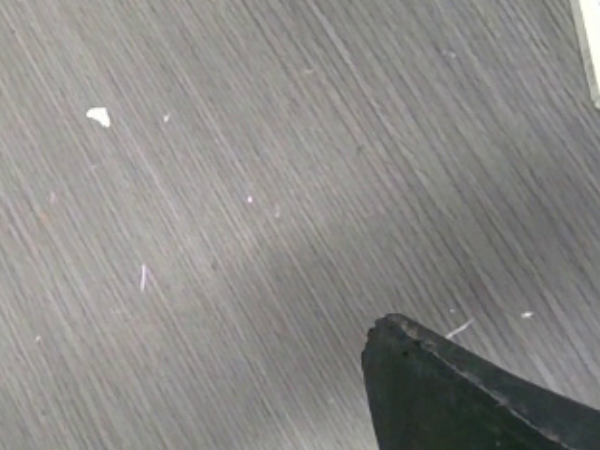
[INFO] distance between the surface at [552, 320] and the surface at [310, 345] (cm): 8.2
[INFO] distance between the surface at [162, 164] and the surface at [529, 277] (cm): 13.6
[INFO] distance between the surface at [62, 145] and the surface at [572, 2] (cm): 18.8
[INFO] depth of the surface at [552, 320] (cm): 30.2
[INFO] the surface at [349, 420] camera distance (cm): 30.9
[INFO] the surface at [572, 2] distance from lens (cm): 29.7
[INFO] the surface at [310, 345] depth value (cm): 31.1
